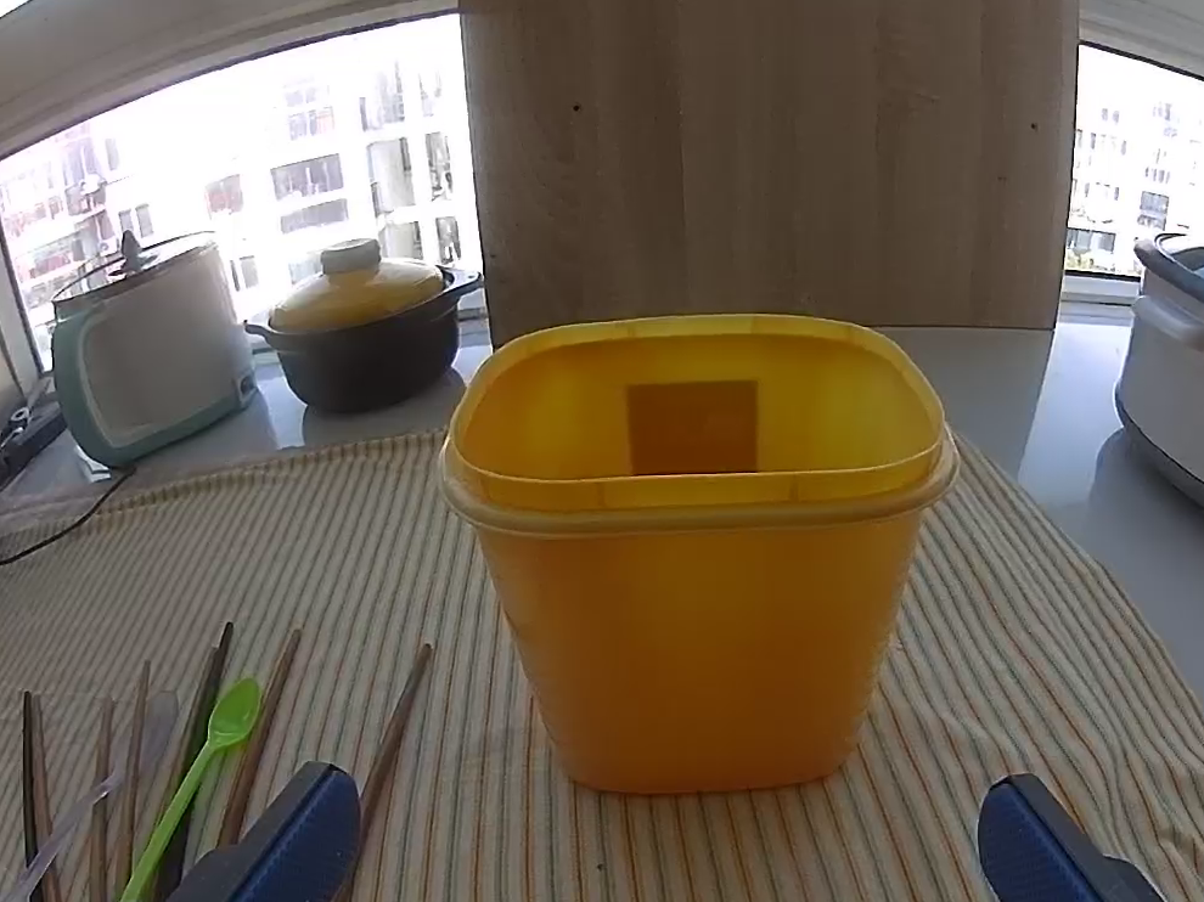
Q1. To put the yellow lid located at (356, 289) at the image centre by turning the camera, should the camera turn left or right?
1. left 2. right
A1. 1.

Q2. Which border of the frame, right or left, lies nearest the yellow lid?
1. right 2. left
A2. 2.

